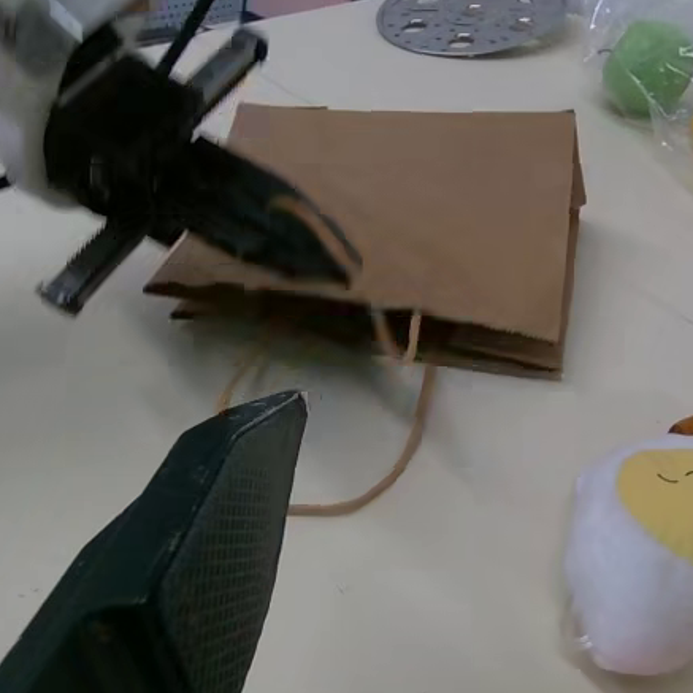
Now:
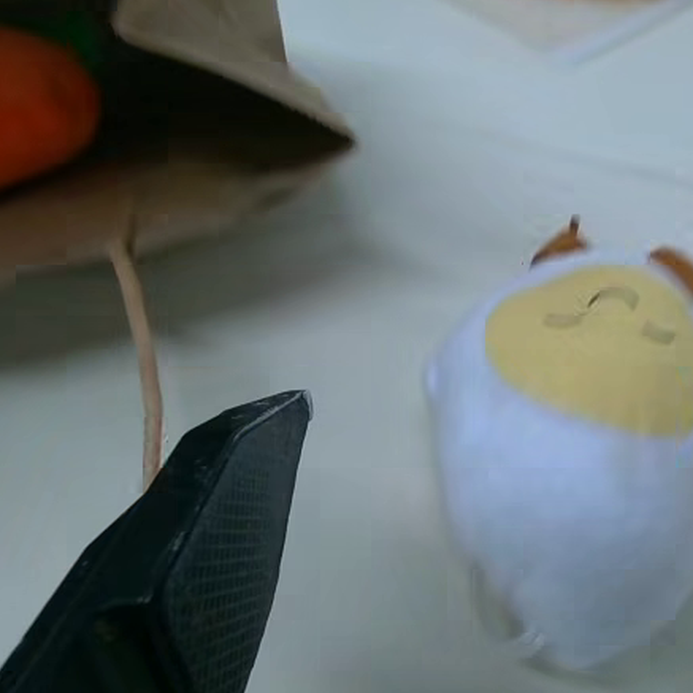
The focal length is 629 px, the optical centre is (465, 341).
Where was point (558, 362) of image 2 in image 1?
[653, 500]
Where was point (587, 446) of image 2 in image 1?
[650, 552]
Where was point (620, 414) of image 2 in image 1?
[677, 543]
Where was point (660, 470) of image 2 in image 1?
[688, 582]
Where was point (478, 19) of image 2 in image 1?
out of view
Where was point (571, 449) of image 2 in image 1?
[640, 551]
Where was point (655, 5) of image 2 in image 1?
out of view
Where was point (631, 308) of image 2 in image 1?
out of view
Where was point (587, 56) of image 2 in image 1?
out of view
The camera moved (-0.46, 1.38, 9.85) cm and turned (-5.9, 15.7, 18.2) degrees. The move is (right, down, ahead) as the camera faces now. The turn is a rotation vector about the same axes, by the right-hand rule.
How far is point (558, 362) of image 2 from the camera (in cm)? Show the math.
In image 1: (653, 500)
Lens distortion: small
Without the rotation = (653, 500) rotated by (5.9, -15.7, -18.2) degrees = (504, 392)
Disparity in x = 504 - 558 = -54 px
Pixels from centre = 504 - 465 = 39 px
Depth = (focal length * move right - pixels from centre * move ahead) / disparity = (629 * (-0.46) - 39 * 9.85) / (-54) = (-289.34 - 384.15) / (-54) = -673.49 / (-54) = 12.5 cm
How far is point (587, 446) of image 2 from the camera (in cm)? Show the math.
In image 1: (650, 552)
Lens distortion: small
Without the rotation = (650, 552) rotated by (5.9, -15.7, -18.2) degrees = (515, 437)
Disparity in x = 515 - 587 = -72 px
Pixels from centre = 515 - 465 = 50 px
Depth = (focal length * move right - pixels from centre * move ahead) / disparity = (629 * (-0.46) - 50 * 9.85) / (-72) = (-289.34 - 492.5) / (-72) = -781.84 / (-72) = 10.9 cm
